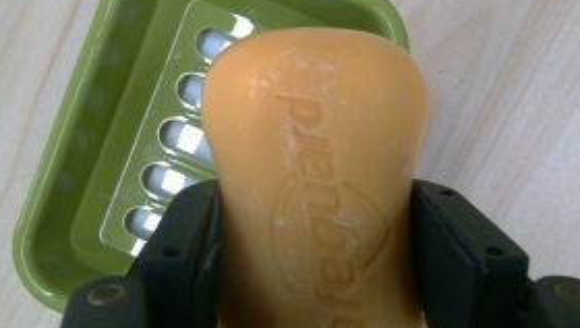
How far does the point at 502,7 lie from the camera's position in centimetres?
17.3

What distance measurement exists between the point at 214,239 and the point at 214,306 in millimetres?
12

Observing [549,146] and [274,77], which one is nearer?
[274,77]

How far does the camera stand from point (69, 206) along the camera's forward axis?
14.7cm

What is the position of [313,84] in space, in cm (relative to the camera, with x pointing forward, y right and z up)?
(8.3, 0.4, 1.4)

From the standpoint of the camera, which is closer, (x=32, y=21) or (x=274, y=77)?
(x=274, y=77)

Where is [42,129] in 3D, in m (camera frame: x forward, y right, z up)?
(0.167, -0.094, 0.013)

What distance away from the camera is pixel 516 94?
0.572 feet

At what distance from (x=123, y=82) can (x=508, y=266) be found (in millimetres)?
128

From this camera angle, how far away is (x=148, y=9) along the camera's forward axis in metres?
0.149

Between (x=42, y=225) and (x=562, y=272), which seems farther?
(x=562, y=272)

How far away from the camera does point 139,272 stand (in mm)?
70

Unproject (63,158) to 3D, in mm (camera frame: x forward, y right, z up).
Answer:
(136, -70, 2)

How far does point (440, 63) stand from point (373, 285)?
0.117 m

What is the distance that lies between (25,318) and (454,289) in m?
0.167

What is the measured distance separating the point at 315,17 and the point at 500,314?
11.4cm

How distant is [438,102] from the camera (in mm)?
174

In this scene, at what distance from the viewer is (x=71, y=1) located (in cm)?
16.6

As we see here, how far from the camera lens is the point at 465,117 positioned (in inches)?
6.86

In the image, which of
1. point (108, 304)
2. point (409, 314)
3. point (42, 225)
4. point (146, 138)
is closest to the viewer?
point (108, 304)

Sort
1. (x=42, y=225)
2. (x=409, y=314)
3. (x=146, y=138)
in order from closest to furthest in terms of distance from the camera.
1. (x=409, y=314)
2. (x=42, y=225)
3. (x=146, y=138)

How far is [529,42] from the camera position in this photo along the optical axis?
17.4cm
